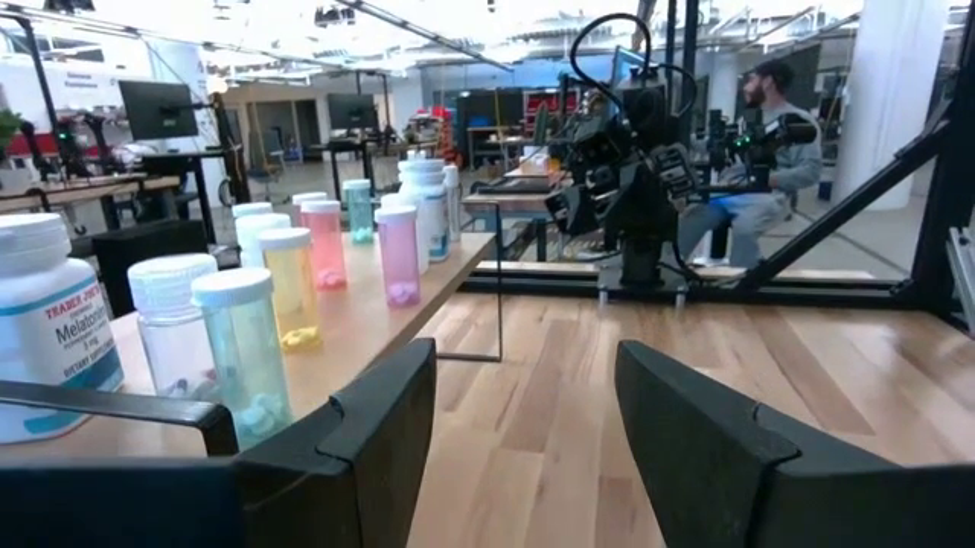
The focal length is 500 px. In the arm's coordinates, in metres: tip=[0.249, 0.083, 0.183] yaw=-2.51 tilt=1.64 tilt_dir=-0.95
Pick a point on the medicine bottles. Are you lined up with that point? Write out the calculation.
Medicine bottles: at (291, 289)
Going straight down, the gripper lands: below the picture
Error right in the picture ≈ -0.114 m
Error up in the picture ≈ 0.142 m
Picture right, in the arm's axes = (cos(yaw), sin(yaw)) = (cos(-2.51), sin(-2.51)) = (-0.807, -0.590)
Picture up, in the arm's axes = (-sin(yaw), cos(yaw)) = (0.590, -0.807)
Move = error right · picture right + error up · picture up = -0.114 · (-0.807, -0.590) + 0.142 · (0.590, -0.807) = (0.176, -0.047) m
Goal = tip + move = (0.249, 0.083) + (0.176, -0.047) = (0.425, 0.036) m
Distance to move = √(0.176² + (-0.047)²) = 0.182 m
Lined up (within 0.02 m)? 0.182 ≥ 0.02, so no
